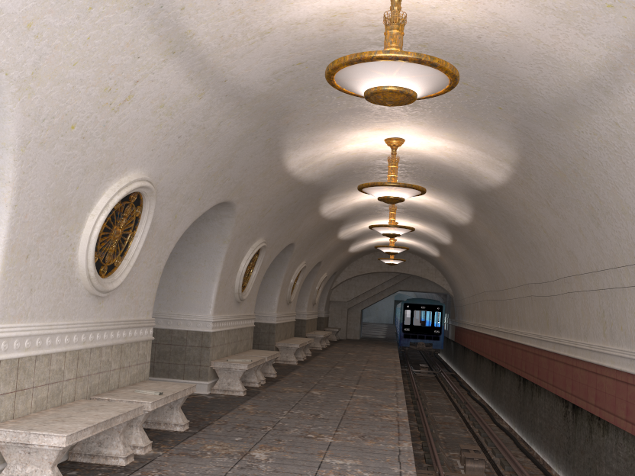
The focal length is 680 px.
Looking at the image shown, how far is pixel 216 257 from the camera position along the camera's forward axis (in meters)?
10.6

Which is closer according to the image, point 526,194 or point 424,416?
point 526,194

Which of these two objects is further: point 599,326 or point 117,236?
point 599,326

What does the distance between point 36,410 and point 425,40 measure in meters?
4.66

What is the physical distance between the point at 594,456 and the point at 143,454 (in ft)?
20.4

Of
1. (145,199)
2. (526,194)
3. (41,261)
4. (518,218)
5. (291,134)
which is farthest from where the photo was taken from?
(518,218)

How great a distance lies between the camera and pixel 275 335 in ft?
54.5

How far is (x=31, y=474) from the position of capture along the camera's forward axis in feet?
15.6

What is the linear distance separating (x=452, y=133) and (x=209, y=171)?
3369mm

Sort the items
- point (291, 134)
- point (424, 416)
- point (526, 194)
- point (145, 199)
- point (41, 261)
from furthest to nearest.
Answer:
point (424, 416) → point (526, 194) → point (291, 134) → point (145, 199) → point (41, 261)

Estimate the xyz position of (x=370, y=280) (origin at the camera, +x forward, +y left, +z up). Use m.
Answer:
(29.88, -2.35, -1.88)

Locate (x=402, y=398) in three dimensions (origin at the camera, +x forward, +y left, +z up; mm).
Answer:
(11562, -1463, -2762)

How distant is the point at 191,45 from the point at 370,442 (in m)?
4.72

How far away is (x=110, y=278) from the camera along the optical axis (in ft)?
21.5

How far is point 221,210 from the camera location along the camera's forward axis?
9.89 metres

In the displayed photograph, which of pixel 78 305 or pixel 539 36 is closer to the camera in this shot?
pixel 539 36

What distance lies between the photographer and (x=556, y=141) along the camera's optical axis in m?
7.32

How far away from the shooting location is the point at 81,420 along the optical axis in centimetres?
523

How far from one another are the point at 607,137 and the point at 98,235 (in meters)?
4.71

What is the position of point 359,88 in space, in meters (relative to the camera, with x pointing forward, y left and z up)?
(5.09, -0.32, 1.12)

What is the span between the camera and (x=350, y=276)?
95.4 ft

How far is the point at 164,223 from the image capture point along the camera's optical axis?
762 centimetres

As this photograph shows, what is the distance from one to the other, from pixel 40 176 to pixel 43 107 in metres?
0.60
